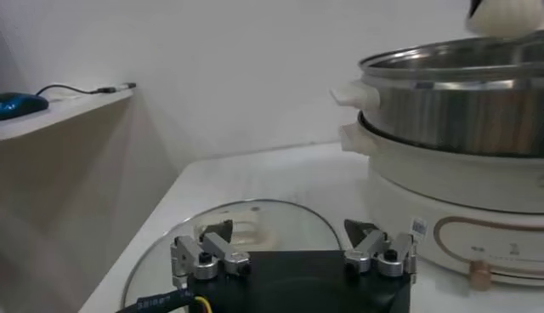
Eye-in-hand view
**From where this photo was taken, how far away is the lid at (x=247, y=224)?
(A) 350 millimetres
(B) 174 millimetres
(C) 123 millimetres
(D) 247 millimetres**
A

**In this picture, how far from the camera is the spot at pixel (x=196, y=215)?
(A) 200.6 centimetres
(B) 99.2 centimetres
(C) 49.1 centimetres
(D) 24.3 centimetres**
C

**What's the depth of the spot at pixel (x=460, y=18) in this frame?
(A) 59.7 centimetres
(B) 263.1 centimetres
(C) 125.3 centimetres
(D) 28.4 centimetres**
A

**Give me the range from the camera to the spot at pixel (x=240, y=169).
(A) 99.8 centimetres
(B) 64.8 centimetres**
B

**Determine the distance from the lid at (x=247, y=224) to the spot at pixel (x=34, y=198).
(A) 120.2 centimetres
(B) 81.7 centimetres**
B

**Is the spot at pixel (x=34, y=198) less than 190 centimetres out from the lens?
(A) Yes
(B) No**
A

